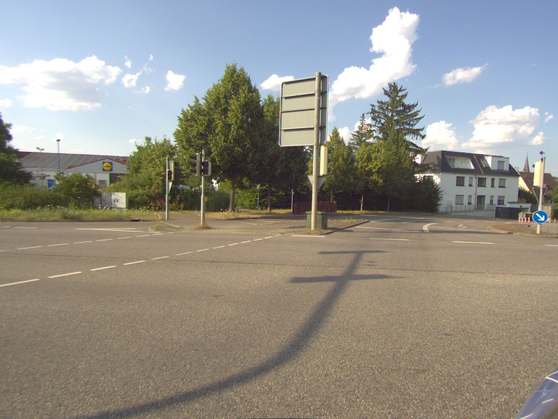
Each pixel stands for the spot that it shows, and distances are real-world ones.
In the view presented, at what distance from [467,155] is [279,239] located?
57.6 m

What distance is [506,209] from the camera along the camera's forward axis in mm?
56878

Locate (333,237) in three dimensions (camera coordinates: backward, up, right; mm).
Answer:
(-12306, -953, 1924)

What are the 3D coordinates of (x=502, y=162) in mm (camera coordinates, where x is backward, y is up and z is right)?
(-60198, 7780, 38937)

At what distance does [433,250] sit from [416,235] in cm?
410

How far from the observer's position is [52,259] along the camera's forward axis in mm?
7526

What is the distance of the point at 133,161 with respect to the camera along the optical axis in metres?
38.9

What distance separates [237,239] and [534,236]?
12.5 m

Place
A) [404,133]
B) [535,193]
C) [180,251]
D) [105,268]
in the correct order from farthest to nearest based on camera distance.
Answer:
1. [535,193]
2. [404,133]
3. [180,251]
4. [105,268]

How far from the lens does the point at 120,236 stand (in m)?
11.6

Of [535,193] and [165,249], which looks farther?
[535,193]

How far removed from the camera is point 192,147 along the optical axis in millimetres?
21384

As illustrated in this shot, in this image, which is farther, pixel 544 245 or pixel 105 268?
pixel 544 245

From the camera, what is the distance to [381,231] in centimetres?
1517

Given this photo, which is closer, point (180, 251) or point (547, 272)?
point (547, 272)

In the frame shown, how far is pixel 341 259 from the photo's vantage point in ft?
26.9

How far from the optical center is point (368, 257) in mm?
8599

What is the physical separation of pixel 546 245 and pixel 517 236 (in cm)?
301

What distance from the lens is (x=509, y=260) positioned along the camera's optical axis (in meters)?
8.57

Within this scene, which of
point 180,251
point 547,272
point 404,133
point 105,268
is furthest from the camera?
point 404,133

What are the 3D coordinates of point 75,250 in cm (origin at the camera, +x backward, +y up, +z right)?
(-879, -100, -517)

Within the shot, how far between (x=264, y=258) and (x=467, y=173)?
2263 inches

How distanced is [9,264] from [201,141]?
1545cm
